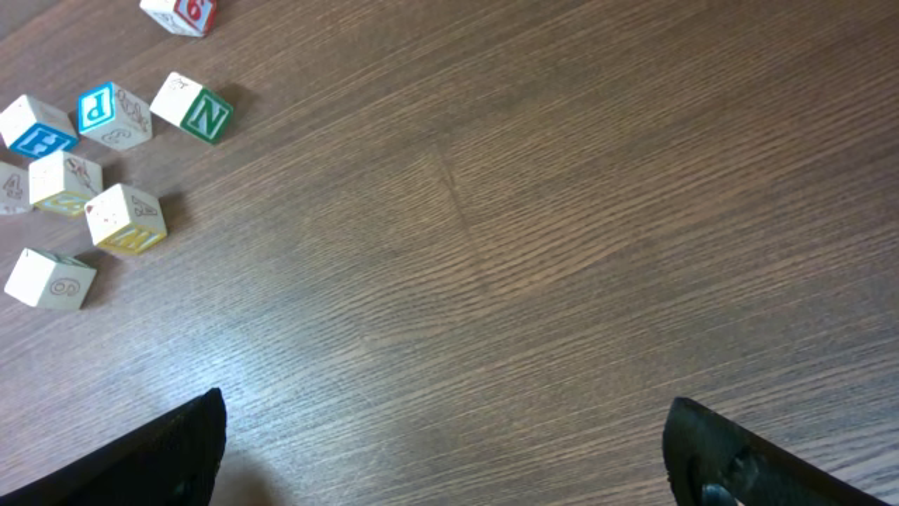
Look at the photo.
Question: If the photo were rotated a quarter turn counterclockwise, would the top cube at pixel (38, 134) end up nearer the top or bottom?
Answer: bottom

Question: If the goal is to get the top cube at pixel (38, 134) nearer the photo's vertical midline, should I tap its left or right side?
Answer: left

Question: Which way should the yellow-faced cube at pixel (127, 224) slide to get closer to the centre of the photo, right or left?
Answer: right

